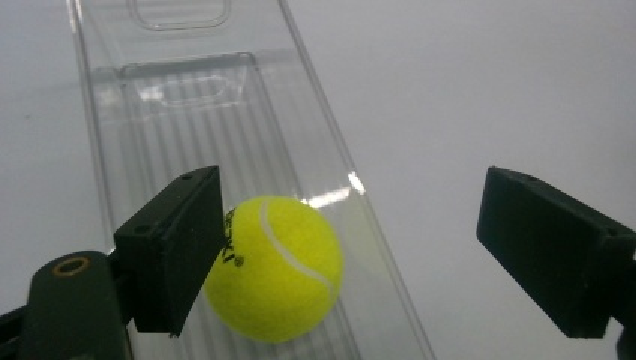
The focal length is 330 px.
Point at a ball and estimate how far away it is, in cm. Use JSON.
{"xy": [273, 270], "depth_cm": 14.1}
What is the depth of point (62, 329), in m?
0.05
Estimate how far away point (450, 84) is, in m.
0.29
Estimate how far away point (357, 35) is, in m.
0.28
